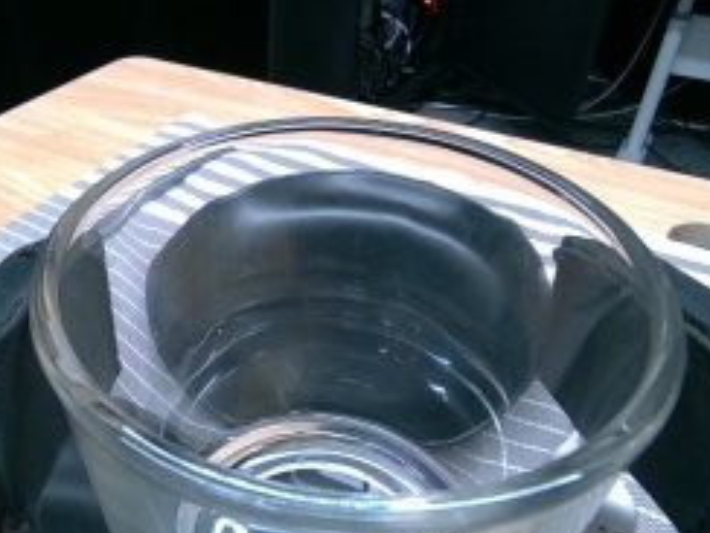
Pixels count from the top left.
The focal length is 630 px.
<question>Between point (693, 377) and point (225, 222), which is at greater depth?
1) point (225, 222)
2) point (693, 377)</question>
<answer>1) point (225, 222)</answer>
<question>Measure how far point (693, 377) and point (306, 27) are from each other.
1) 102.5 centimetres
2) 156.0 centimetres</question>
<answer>2) 156.0 centimetres</answer>
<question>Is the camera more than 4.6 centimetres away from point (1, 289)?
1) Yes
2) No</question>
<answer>1) Yes</answer>
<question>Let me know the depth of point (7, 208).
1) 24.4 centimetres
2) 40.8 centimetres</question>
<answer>2) 40.8 centimetres</answer>
